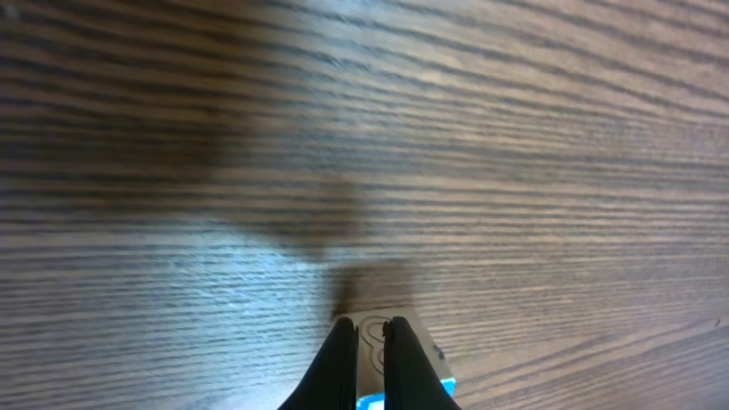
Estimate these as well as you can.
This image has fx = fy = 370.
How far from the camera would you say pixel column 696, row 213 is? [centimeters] 15.5 centimeters.
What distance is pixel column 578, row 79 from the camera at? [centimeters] 10.5 centimeters.
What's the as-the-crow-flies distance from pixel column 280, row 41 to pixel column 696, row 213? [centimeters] 18.0 centimeters.
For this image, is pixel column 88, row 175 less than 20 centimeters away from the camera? Yes.
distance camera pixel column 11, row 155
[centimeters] 7.4 centimeters.
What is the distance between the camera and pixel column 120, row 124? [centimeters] 7.7 centimeters.
